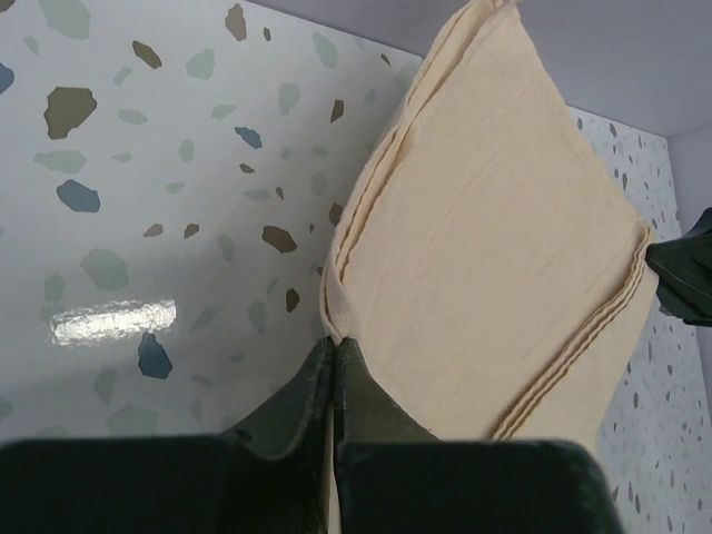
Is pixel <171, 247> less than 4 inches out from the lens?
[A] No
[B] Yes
A

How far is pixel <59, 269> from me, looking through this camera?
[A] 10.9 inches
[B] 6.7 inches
B

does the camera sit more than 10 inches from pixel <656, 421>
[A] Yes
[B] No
A

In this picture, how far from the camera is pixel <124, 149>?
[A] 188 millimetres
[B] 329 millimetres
A

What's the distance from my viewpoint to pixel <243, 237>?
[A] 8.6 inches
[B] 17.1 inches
A

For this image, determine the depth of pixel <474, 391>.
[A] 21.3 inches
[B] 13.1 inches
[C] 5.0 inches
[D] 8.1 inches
D

